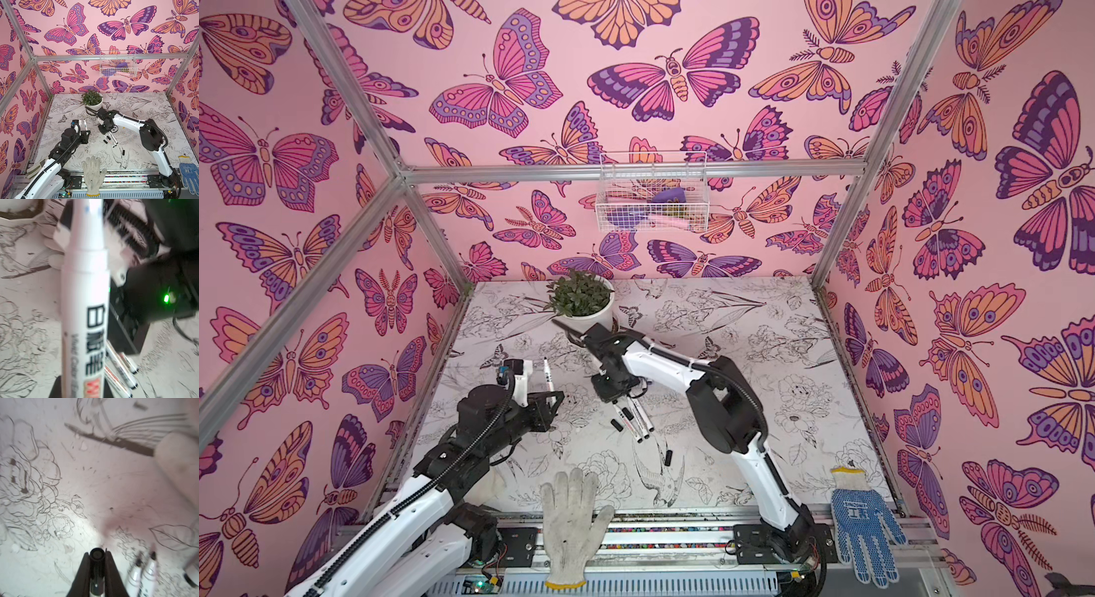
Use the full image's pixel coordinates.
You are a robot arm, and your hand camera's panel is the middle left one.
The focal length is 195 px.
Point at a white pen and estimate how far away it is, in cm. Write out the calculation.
Pixel: (84, 303)
Edge pixels: (60, 306), (108, 307)
Apparent size = √((108 - 60)² + (307 - 306)²) = 48 px
Real size ≈ 1.4 cm
Depth = focal length · real size / apparent size = 195 · 1.4 / 48 = 5.7 cm
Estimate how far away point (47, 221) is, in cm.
35.9
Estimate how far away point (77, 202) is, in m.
0.049
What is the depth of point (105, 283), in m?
0.053
